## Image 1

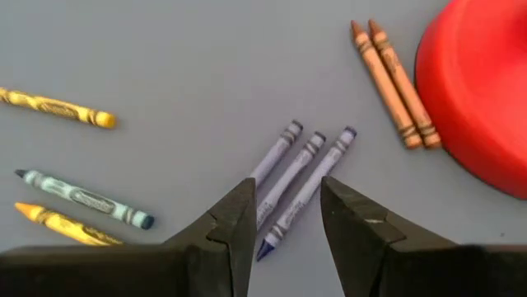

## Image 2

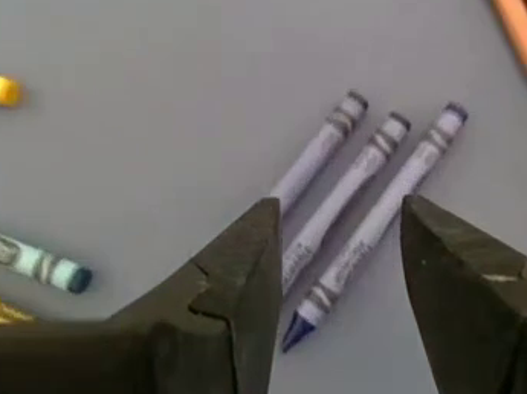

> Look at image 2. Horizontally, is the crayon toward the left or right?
Left.
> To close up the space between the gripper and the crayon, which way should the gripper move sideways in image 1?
Left.
